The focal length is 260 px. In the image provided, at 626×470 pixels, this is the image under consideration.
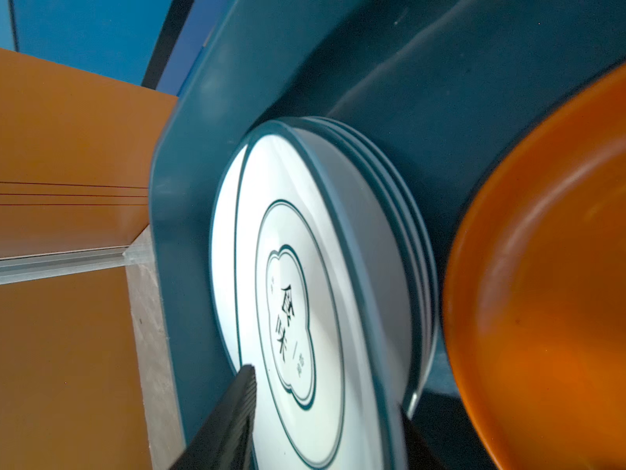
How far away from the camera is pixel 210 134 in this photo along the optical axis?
17.8cm

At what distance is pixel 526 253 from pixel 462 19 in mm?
90

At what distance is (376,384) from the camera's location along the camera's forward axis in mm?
73

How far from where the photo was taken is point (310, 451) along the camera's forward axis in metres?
0.14

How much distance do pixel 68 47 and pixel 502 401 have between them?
0.28 metres

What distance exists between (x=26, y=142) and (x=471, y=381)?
0.36m

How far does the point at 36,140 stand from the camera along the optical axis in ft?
0.73

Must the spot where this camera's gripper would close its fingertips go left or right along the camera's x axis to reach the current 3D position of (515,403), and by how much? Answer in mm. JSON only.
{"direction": "right", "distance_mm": 75}

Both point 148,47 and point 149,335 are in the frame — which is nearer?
point 148,47

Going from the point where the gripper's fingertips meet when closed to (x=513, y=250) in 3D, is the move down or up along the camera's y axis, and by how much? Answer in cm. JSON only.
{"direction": "up", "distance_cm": 4.3}

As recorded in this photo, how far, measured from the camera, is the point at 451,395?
127 millimetres

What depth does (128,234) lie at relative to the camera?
0.57m

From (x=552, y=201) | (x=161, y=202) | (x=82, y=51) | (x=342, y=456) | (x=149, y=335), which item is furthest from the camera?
(x=149, y=335)

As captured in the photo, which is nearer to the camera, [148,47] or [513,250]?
[513,250]

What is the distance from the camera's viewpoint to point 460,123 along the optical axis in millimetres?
115

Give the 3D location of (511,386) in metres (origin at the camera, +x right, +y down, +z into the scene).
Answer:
(0.071, 0.050, 0.097)

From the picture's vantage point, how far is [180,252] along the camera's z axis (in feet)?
0.72

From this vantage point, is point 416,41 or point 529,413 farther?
point 416,41

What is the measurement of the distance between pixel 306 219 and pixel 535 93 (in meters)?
0.10

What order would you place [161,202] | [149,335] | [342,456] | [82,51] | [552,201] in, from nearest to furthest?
[552,201], [342,456], [82,51], [161,202], [149,335]

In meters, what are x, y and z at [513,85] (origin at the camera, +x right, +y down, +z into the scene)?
(0.077, -0.054, 0.102)

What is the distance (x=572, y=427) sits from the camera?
3.56 inches

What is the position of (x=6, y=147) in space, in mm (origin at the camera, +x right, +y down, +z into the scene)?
(-269, -72, 221)

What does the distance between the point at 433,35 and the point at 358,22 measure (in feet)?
0.11

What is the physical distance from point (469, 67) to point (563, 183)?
0.190 feet

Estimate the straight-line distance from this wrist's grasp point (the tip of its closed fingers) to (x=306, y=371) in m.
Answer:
0.05

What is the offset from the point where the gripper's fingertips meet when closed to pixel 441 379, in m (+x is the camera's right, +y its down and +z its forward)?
(0.064, 0.016, 0.033)
